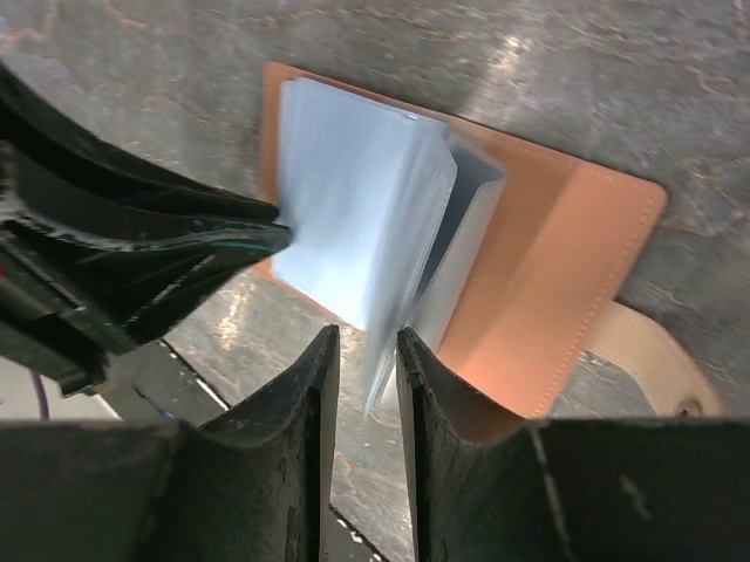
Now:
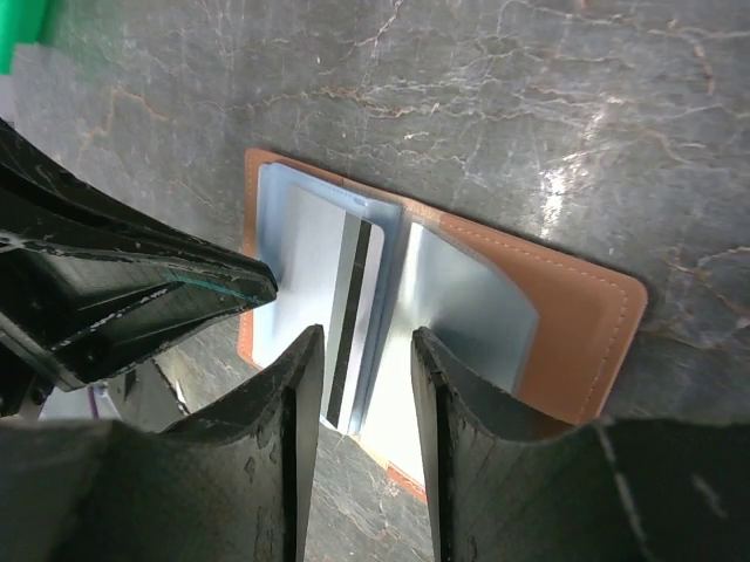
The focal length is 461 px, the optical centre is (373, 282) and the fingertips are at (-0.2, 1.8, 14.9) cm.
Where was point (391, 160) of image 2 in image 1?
[442, 83]
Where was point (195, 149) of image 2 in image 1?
[188, 62]
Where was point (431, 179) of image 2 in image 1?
[484, 102]
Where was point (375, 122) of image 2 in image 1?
[427, 45]
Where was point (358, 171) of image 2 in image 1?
[402, 91]
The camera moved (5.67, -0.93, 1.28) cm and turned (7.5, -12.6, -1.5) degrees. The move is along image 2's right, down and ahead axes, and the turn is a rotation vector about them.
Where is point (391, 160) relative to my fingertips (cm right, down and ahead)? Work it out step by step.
Match in image 1: (442, 83)
Lens distortion: small
Corrected for the turn = (442, 83) rotated by (-7.5, 12.6, 1.5) degrees = (550, 145)
Parallax in x = 550 - 391 = 159 px
Pixels from centre = 550 - 373 = 177 px
Depth = (focal length · move right - pixels from centre · move ahead) / parallax = (461 · 5.67 - 177 · 1.28) / 159 = (2613.87 - 226.56) / 159 = 2387.31 / 159 = 15.0 cm
Right of the camera = (x - centre x) · depth / focal length = (391 - 373) · 15.0 / 461 = 0.6 cm
Down from the camera = (y - centre y) · depth / focal length = (160 - 282) · 15.0 / 461 = -4.0 cm
Offset = (right, down, depth) - fingertips = (0.6, -4.0, 15.0) - (-0.2, 1.8, 14.9) = (0.8, -5.8, 0.1) cm
If I closed now, would that point be between the fingertips? no
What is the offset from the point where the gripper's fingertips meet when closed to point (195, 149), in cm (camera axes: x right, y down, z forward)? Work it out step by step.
Match in image 1: (188, 62)
Lens distortion: small
Corrected for the turn = (188, 62) rotated by (-7.5, 12.6, 1.5) degrees = (308, 139)
Parallax in x = 308 - 195 = 113 px
Pixels from centre = 308 - 373 = -65 px
Depth = (focal length · move right - pixels from centre · move ahead) / parallax = (461 · 5.67 - (-65) · 1.28) / 113 = (2613.87 - (-83.2)) / 113 = 2697.07 / 113 = 23.9 cm
Right of the camera ≈ -9.3 cm
Down from the camera ≈ -7.0 cm
Offset = (right, down, depth) - fingertips = (-9.3, -7.0, 23.9) - (-0.2, 1.8, 14.9) = (-9.1, -8.8, 9.0) cm
If I closed now, would that point be between the fingertips? no
